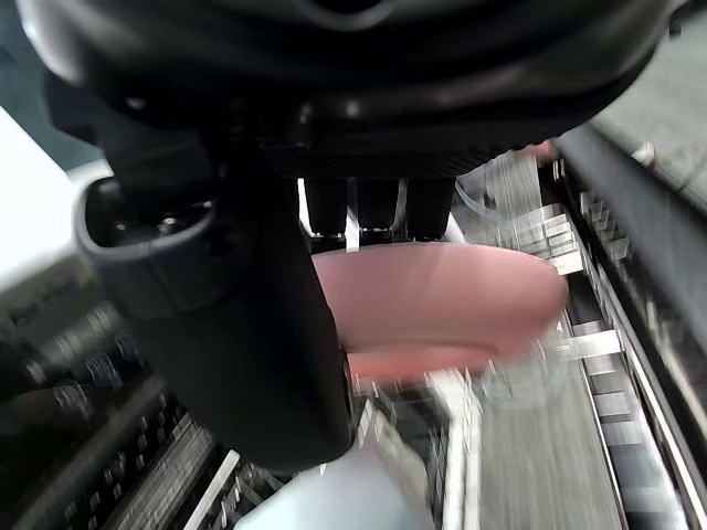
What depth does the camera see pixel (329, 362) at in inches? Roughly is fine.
3 inches.
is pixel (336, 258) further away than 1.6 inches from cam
Yes.
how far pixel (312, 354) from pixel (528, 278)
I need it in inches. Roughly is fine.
3 inches.
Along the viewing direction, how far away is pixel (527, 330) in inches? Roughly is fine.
4 inches.
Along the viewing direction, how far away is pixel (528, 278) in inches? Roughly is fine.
4 inches.
